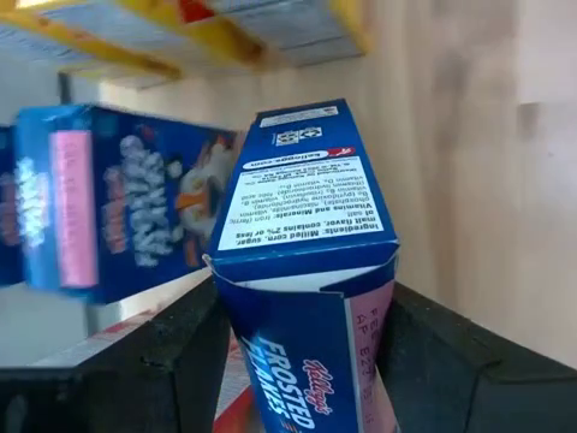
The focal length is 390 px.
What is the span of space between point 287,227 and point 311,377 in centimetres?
3.5

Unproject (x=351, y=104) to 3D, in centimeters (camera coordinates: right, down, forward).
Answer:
(3.4, -6.1, 21.4)

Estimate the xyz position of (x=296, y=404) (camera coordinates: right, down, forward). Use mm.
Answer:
(2, 46, 95)

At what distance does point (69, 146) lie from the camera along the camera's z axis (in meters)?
0.13

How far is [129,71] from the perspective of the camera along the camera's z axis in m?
0.22

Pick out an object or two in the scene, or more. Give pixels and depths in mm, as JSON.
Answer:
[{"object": "blue cereal box", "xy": [302, 241], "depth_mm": 81}]

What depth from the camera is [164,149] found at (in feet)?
0.54

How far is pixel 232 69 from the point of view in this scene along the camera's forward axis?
0.728 feet

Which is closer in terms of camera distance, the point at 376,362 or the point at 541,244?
the point at 376,362

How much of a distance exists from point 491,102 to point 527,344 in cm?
14.1

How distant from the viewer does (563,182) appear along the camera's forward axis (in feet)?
0.72

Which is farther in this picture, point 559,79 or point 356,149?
point 559,79

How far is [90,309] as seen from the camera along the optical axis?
153.0cm

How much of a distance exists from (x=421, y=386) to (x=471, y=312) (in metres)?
0.19

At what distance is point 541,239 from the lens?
0.742ft

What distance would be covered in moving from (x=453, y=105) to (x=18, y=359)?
2188 mm

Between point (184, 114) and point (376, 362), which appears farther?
point (184, 114)

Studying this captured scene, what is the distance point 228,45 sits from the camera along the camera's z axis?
19.1 cm
